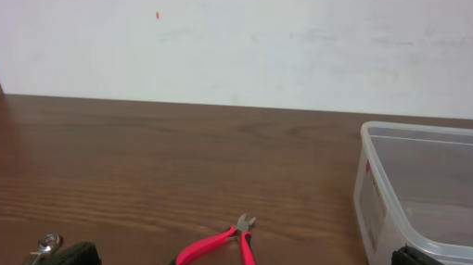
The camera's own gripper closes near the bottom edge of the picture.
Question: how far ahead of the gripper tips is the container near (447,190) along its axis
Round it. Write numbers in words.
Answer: twenty-four centimetres

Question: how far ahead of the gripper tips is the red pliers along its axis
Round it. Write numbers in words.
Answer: sixteen centimetres

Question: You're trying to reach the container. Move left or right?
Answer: right

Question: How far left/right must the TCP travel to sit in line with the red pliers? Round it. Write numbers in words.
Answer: left four centimetres

